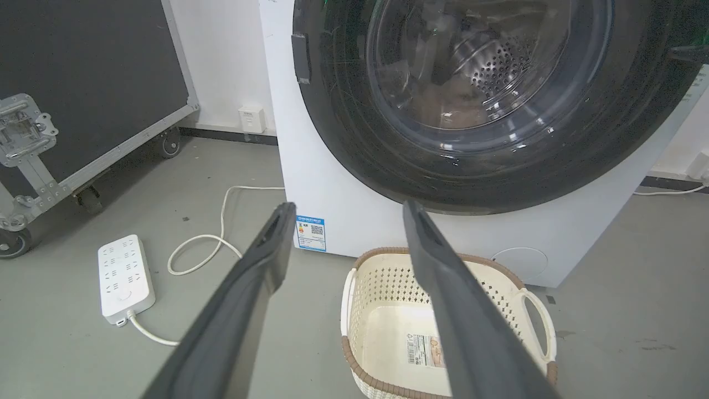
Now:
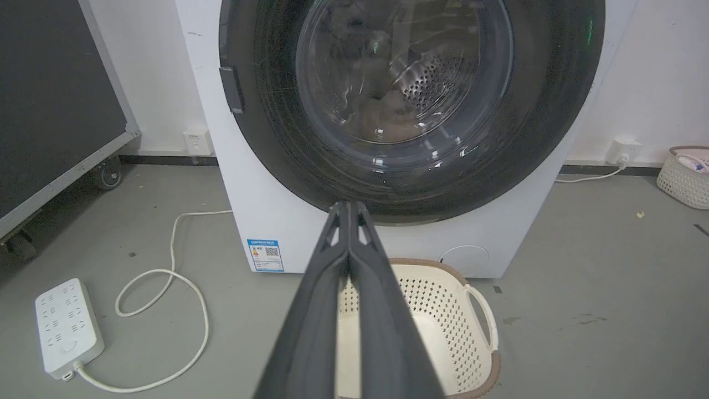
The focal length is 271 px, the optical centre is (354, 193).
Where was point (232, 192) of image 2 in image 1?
[287, 166]
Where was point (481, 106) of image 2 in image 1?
[565, 92]
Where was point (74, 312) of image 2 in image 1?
[131, 265]
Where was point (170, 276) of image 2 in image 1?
[219, 242]
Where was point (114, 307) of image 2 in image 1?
[166, 265]
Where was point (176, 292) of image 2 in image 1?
[223, 258]
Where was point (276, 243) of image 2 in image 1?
[322, 221]
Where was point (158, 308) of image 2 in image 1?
[206, 271]
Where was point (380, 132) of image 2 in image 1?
[447, 115]
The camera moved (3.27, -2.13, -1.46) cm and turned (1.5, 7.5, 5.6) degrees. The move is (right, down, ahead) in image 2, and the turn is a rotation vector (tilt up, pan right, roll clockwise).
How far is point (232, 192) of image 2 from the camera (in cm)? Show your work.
Same point in image 1: (287, 166)
Lens distortion: small
Without the rotation = (287, 166) rotated by (-1.5, -7.5, -5.6) degrees = (246, 181)
Shift in x = 246 - 232 = 14 px
Pixels from centre = 246 - 354 = -108 px
Depth = (focal length × move right - pixels from centre × move ahead) / shift = (271 × 3.27 - (-108) × (-1.46)) / 14 = (886.17 - 157.68) / 14 = 728.49 / 14 = 52.0 cm
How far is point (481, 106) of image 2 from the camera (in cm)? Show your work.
Same point in image 1: (565, 92)
Lens distortion: too large to triangulate
Estimated depth ≈ 43.7 cm
